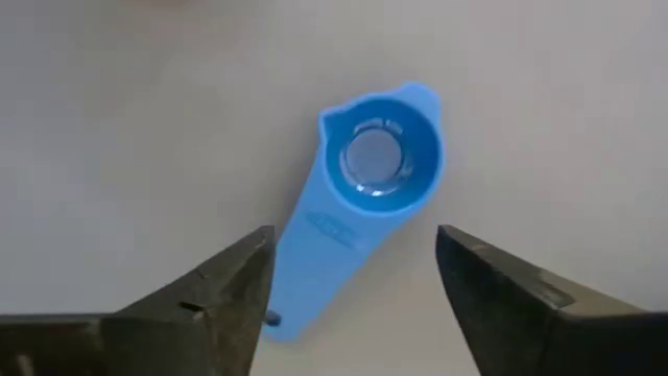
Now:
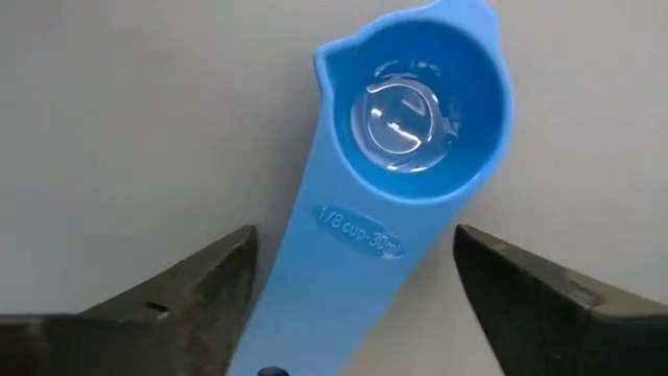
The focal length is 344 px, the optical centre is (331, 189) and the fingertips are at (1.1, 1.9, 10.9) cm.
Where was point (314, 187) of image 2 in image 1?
[309, 199]
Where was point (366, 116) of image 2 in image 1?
[350, 155]
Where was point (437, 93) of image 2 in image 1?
[400, 143]
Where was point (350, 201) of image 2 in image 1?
[332, 210]
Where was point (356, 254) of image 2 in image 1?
[338, 243]
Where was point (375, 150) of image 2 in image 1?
[354, 177]
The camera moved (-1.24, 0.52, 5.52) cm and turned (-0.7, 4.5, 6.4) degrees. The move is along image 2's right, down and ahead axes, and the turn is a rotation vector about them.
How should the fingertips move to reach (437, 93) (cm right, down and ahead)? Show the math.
In image 1: (400, 143)
Lens distortion: small
Corrected for the turn = (400, 143) rotated by (0.7, -4.5, -6.4) degrees = (367, 133)
Shift in x = 367 - 437 = -70 px
Pixels from centre = 367 - 331 = 36 px
Depth = (focal length * move right - pixels from centre * move ahead) / shift = (344 * (-1.24) - 36 * 5.52) / (-70) = (-426.56 - 198.72) / (-70) = -625.28 / (-70) = 8.9 cm
Right of the camera = (x - centre x) * depth / focal length = (437 - 331) * 8.9 / 344 = 2.7 cm
Down from the camera = (y - centre y) * depth / focal length = (93 - 189) * 8.9 / 344 = -2.5 cm
From the fingertips = (right, down, depth) - fingertips = (2.7, -2.5, 8.9) - (1.1, 1.9, 10.9) = (1.6, -4.4, -2.0) cm
If I closed now, would that point be between the fingertips? no
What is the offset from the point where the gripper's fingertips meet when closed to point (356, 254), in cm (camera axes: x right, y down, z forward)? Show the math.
In image 1: (338, 243)
Lens distortion: small
Corrected for the turn = (338, 243) rotated by (0.7, -4.5, -6.4) degrees = (317, 239)
Shift in x = 317 - 356 = -39 px
Pixels from centre = 317 - 331 = -14 px
Depth = (focal length * move right - pixels from centre * move ahead) / shift = (344 * (-1.24) - (-14) * 5.52) / (-39) = (-426.56 - (-77.28)) / (-39) = -349.28 / (-39) = 9.0 cm
Right of the camera = (x - centre x) * depth / focal length = (356 - 331) * 9.0 / 344 = 0.7 cm
Down from the camera = (y - centre y) * depth / focal length = (254 - 189) * 9.0 / 344 = 1.7 cm
From the fingertips = (right, down, depth) - fingertips = (0.7, 1.7, 9.0) - (1.1, 1.9, 10.9) = (-0.4, -0.2, -1.9) cm
If I closed now, would that point be between the fingertips? yes
